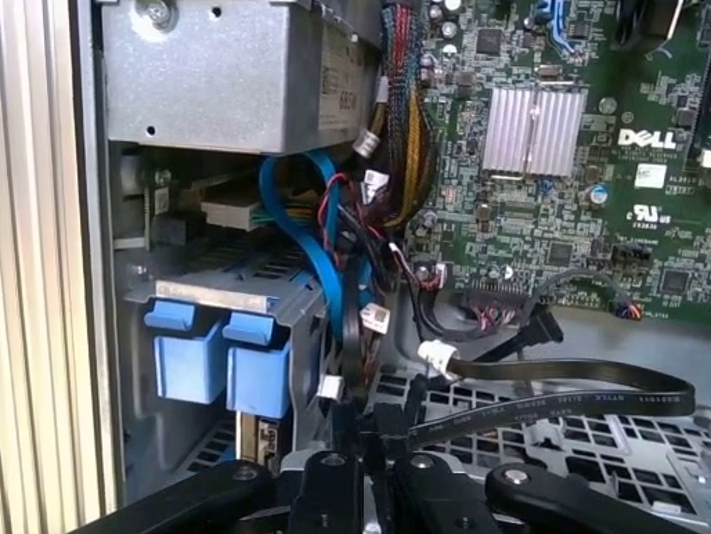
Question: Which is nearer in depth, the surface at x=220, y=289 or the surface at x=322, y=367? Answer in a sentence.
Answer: Pretty sure it's the surface at x=220, y=289.

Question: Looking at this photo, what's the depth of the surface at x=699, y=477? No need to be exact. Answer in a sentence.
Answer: It's about 27 centimeters away.

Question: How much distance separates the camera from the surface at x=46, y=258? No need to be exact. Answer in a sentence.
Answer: The camera is 39 centimeters from the surface at x=46, y=258.

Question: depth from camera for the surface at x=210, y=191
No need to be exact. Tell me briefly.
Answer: Estimated at 25 centimeters.

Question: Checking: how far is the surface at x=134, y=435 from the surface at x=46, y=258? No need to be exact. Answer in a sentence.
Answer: They're about 22 centimeters apart.

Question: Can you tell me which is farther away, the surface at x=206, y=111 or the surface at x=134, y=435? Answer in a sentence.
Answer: The farther one is the surface at x=134, y=435.

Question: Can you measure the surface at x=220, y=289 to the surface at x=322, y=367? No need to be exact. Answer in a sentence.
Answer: They're about 7 centimeters apart.

